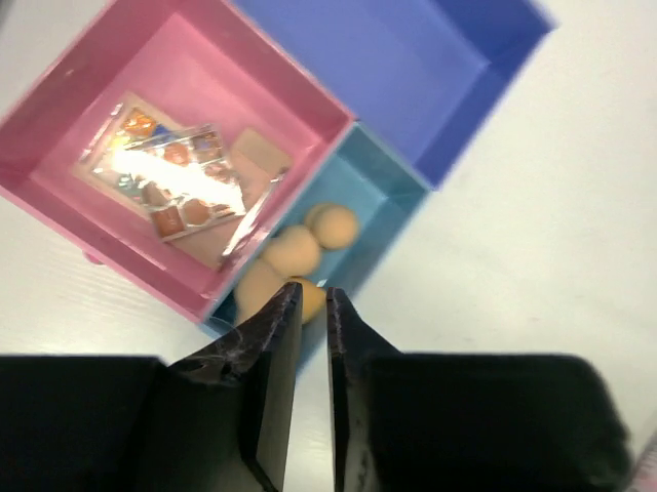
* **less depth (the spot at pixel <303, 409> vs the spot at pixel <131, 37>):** spot at pixel <131, 37>
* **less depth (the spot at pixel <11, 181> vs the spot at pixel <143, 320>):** spot at pixel <11, 181>
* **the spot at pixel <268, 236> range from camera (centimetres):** 25.0
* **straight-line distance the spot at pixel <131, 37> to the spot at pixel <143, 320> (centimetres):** 19.8
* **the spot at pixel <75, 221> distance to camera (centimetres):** 24.7
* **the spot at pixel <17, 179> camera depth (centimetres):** 24.0
